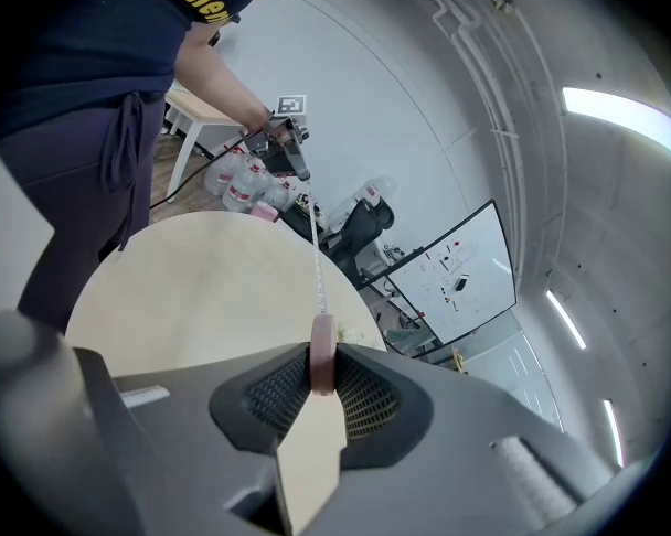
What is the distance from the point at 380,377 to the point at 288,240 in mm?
632

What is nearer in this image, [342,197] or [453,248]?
[453,248]

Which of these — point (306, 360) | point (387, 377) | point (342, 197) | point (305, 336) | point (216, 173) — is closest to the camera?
point (387, 377)

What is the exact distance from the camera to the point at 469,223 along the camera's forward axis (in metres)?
0.89

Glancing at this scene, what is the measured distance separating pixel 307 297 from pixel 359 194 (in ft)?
5.52

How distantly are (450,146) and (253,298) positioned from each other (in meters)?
2.52

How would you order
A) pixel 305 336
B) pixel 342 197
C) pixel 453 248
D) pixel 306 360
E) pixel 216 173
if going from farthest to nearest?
pixel 342 197
pixel 216 173
pixel 453 248
pixel 305 336
pixel 306 360

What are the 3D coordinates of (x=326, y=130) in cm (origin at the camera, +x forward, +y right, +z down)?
(145.2, -8.7, -145.1)

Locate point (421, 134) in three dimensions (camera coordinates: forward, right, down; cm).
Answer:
(146.6, 99.0, -151.2)

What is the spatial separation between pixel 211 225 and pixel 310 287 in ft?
1.23

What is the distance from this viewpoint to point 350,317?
0.68 m

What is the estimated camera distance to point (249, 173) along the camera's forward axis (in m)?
1.33

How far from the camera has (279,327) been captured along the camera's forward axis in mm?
405

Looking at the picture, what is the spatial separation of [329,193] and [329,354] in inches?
81.31

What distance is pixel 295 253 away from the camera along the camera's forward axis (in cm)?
63.1

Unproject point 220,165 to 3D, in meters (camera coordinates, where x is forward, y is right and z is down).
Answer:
(1.244, -1.106, -0.983)

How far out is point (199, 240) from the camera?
1.111ft

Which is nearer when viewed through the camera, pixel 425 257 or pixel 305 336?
pixel 305 336

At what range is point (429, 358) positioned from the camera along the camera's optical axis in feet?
11.38

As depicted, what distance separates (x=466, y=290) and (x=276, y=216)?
1847 millimetres

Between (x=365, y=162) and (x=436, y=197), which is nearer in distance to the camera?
(x=365, y=162)

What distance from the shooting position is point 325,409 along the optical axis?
0.35 m

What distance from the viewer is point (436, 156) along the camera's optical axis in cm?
162.2
